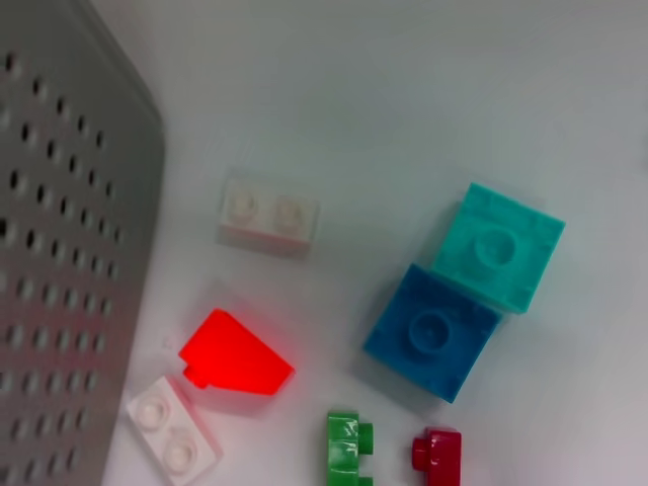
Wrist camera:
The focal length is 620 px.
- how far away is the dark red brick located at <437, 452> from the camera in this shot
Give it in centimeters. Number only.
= 18.5
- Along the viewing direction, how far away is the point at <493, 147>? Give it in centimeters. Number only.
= 21.3
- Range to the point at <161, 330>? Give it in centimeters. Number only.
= 21.1
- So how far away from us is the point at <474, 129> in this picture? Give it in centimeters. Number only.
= 21.5
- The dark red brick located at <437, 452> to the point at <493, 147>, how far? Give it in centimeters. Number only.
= 10.2
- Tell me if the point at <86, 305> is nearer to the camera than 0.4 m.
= yes
